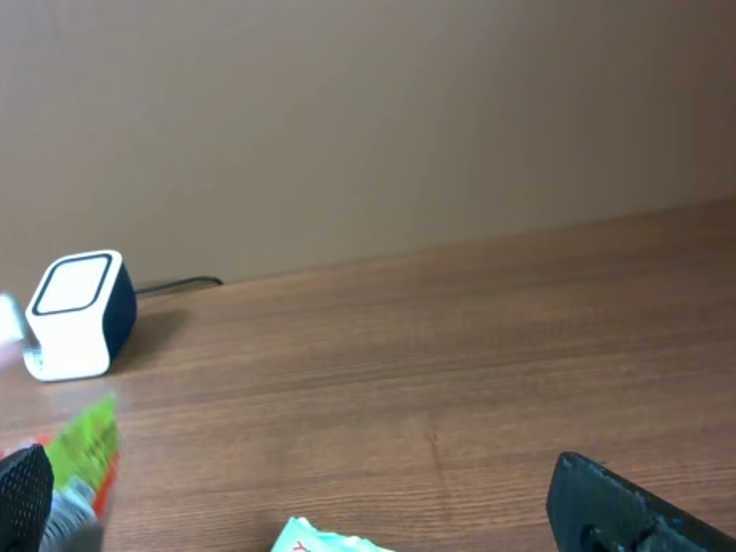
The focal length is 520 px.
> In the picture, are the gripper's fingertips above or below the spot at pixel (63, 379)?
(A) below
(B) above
(A) below
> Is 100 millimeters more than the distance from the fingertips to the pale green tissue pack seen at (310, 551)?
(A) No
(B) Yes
(A) No
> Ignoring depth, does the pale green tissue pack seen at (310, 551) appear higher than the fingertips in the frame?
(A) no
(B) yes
(A) no
